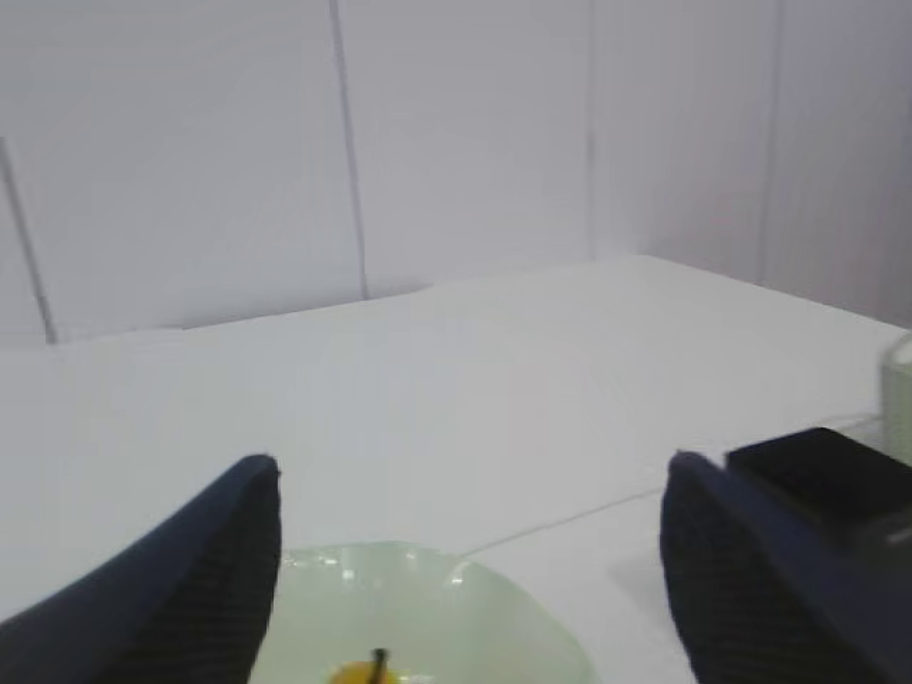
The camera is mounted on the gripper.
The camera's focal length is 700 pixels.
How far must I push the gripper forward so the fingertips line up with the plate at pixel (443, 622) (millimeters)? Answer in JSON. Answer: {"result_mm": 168}
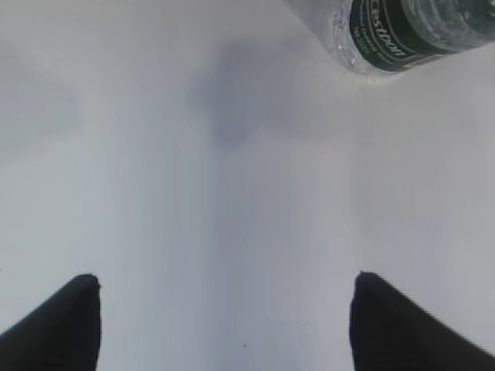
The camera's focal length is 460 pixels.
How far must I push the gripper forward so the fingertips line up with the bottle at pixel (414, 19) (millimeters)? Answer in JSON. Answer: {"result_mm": 135}
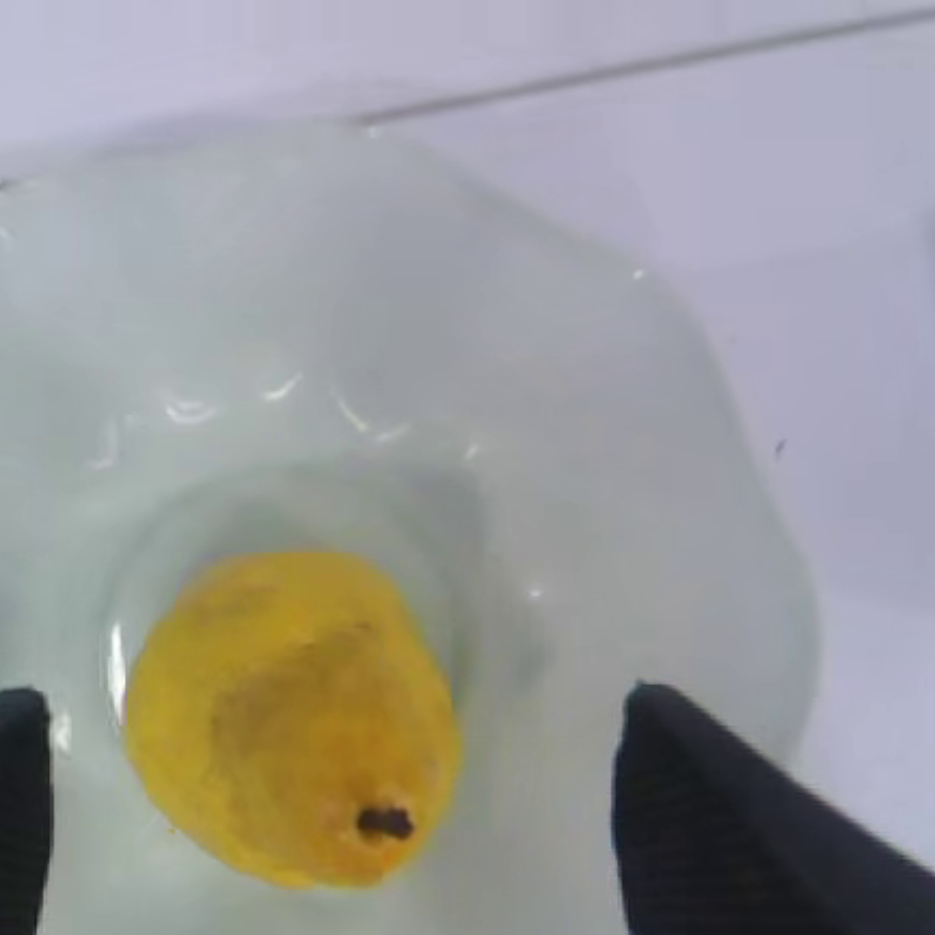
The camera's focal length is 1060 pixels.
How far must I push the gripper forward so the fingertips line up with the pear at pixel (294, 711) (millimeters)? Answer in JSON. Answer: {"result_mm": 70}
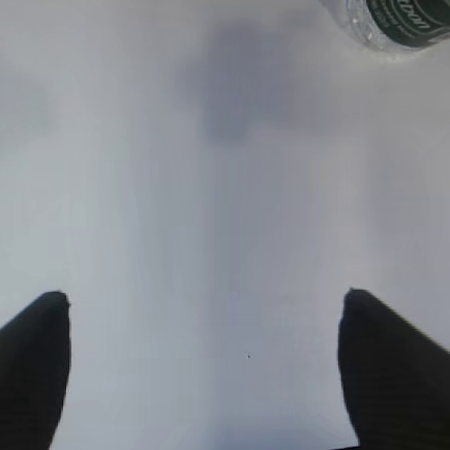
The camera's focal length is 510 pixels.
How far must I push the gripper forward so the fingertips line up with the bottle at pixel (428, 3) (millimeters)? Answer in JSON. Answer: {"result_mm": 133}
